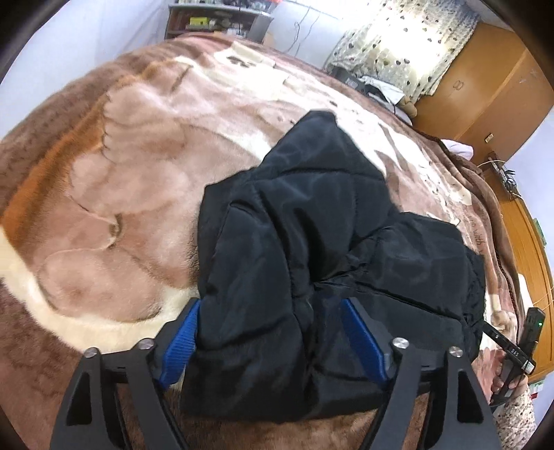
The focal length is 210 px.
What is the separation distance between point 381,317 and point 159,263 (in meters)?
0.218

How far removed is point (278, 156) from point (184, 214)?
0.137 metres

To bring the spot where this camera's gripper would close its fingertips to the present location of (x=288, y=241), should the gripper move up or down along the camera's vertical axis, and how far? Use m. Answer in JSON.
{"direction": "up", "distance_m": 0.035}

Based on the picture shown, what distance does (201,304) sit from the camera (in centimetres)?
10.6

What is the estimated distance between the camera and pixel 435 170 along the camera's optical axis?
30.45 inches

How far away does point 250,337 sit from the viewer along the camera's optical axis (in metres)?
0.115

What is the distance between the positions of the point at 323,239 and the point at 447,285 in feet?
0.584

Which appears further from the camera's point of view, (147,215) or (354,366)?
(147,215)

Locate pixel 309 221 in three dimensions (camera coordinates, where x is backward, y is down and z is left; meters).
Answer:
(-0.147, -0.015, -0.024)

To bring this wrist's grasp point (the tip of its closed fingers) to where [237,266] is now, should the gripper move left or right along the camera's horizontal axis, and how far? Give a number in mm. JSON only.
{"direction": "left", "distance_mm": 21}

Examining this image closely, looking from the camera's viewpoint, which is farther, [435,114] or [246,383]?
[435,114]

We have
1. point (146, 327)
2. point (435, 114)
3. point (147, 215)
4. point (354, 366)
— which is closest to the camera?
point (354, 366)

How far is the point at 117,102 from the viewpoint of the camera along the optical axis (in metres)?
0.228

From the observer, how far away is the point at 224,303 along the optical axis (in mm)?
112

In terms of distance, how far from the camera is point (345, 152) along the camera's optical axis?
170mm

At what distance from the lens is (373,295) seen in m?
0.172

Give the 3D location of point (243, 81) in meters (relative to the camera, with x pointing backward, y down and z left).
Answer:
(-0.453, -0.435, 0.085)

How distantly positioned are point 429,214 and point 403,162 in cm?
21.2

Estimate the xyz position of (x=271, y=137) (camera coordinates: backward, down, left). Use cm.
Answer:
(-35.6, -19.0, 0.6)

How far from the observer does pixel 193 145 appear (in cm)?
26.6

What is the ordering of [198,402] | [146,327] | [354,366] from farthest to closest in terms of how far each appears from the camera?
1. [146,327]
2. [354,366]
3. [198,402]

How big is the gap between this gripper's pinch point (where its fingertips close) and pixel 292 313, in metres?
0.017

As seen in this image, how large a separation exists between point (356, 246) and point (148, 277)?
20.6cm

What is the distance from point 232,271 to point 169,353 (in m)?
0.060

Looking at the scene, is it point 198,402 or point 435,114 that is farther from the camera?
point 435,114

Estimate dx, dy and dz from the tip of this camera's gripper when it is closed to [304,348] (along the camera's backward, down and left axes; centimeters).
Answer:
(-1.8, 4.7, -2.3)

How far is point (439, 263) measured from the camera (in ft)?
0.620
